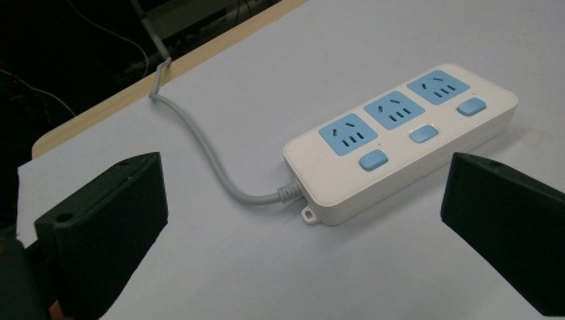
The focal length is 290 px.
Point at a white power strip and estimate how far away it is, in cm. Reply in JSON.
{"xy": [357, 158], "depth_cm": 20.4}
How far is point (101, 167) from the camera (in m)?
0.315
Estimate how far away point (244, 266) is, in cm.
20.5
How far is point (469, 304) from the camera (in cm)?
16.0
